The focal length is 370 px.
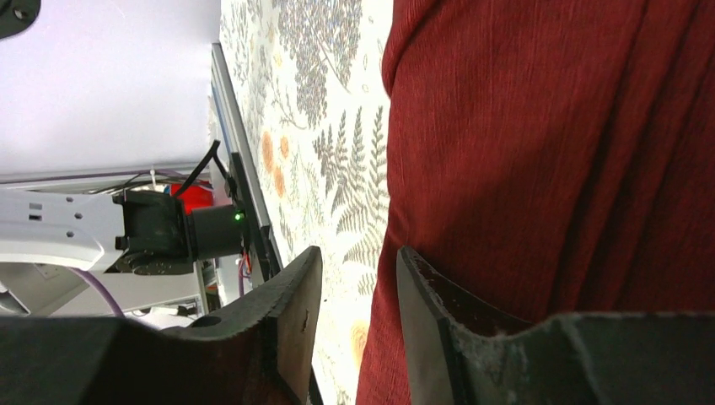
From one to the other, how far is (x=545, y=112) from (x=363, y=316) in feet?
0.511

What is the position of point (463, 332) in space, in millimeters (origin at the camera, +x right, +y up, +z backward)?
(17, -21, -60)

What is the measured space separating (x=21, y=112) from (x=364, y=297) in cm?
63.1

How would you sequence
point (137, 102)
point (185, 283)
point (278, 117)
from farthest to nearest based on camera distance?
1. point (185, 283)
2. point (137, 102)
3. point (278, 117)

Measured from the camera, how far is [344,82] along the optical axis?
0.194m

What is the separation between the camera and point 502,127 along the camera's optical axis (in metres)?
0.096

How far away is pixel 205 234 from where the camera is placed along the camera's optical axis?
410 millimetres

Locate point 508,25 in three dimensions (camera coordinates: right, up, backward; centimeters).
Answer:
(3.7, 4.6, -9.2)

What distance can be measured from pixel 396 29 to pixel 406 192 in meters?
0.058

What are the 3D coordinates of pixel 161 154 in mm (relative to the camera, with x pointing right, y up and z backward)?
(-390, 101, -707)

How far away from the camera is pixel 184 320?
100.97 inches

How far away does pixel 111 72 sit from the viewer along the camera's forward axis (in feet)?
1.765

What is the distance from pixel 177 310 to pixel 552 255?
9.594 ft

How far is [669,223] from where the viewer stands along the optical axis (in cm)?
7.1

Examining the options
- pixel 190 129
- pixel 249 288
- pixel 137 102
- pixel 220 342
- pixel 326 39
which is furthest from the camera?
pixel 190 129

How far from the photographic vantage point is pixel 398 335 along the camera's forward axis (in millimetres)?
147

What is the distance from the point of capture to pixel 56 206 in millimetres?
313

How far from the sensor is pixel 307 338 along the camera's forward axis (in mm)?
107

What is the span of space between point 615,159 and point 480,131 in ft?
0.114

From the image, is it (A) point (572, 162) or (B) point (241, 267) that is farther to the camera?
(B) point (241, 267)

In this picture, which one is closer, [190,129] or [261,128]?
[261,128]

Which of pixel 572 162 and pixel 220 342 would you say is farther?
pixel 572 162

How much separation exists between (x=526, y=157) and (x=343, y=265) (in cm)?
15.2
